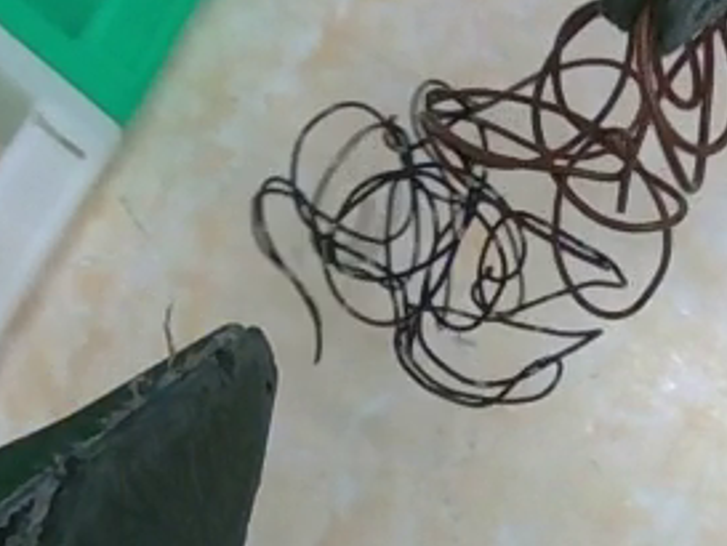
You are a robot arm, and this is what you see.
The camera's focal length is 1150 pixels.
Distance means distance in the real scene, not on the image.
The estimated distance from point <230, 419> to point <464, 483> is twenty-six centimetres.
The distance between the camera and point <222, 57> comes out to forty-four centimetres.
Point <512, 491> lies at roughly thirty-eight centimetres from the camera.
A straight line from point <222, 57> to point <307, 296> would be ten centimetres long.
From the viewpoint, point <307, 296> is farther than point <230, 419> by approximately twenty-seven centimetres.
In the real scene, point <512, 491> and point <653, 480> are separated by five centimetres, point to point.
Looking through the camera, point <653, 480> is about thirty-nine centimetres away.
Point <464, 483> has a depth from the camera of thirty-nine centimetres.
